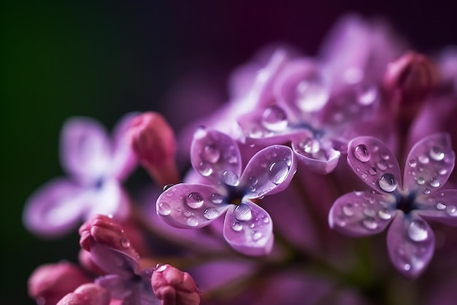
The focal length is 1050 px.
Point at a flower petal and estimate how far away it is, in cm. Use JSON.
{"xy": [191, 205], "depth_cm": 10.2}
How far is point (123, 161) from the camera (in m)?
0.121
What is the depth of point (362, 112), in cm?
11.5
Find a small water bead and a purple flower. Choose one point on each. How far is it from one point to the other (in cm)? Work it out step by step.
Small water bead: at (311, 95), depth ≈ 11.8 cm
Purple flower: at (230, 191), depth ≈ 10.3 cm
Offset in the image plane ≈ 1.4 cm
Depth offset = 11.8 − 10.3 = 1.5 cm
Distance = √(offset in the image plane² + depth offset²) = √(1.4² + 1.5²) = 2.1 cm
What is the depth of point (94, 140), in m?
0.135
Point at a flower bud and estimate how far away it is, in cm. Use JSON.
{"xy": [155, 147], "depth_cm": 11.4}
